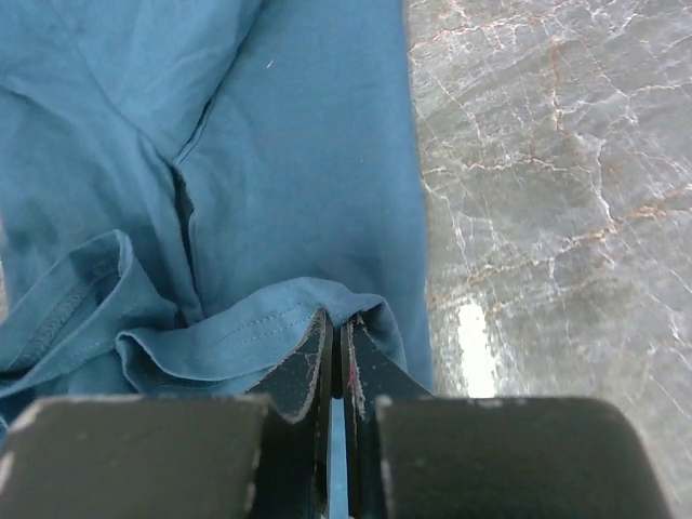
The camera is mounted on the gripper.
Input: Please tell me the depth of the spot at pixel (556, 378) as seen from the camera.
a) 20.3 cm
b) 12.3 cm
c) 4.5 cm
d) 7.4 cm
Output: a
Input: How far does the camera sit from the spot at pixel (529, 107)?
a) 20.5 cm
b) 10.9 cm
Output: a
Input: Depth reading at the spot at pixel (566, 316)?
a) 14.1 cm
b) 20.3 cm
Output: b
Input: From where this photo was taken, how far away is the spot at pixel (193, 64)?
a) 19.6 cm
b) 36.3 cm
Output: a
